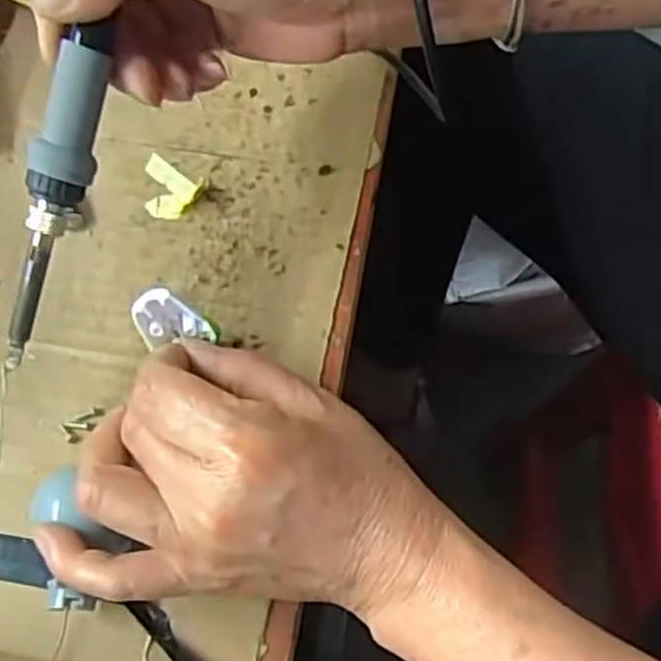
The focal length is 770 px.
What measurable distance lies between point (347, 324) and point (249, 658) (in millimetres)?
144

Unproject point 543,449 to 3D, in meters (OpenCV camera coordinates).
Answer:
(0.230, 0.129, 0.812)

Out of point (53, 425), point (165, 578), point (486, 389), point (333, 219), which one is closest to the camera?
point (165, 578)

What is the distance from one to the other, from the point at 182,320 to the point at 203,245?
0.194ft

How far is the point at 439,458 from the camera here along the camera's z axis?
0.904m

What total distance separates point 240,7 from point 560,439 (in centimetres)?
63.6

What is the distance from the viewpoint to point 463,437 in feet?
3.012

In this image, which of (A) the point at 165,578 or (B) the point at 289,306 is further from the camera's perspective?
(B) the point at 289,306

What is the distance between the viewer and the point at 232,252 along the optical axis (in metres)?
0.358

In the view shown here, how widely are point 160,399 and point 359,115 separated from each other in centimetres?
19.0

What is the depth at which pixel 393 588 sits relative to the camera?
26.4 cm

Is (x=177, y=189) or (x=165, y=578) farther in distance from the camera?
(x=177, y=189)

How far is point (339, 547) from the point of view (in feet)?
0.849

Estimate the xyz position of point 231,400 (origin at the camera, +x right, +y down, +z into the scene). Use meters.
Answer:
(-0.032, 0.023, 0.252)

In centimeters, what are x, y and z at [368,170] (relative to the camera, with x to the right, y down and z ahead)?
(1.9, -7.4, 37.0)

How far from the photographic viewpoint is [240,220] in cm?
36.5

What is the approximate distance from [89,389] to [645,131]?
0.323m

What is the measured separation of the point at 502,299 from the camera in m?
0.761

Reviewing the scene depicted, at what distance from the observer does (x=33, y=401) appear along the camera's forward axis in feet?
1.095

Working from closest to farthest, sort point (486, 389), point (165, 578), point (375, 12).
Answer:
point (165, 578)
point (375, 12)
point (486, 389)

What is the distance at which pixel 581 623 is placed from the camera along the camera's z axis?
0.862 ft

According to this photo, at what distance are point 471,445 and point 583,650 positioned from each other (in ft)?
2.205

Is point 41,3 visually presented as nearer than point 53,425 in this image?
Yes
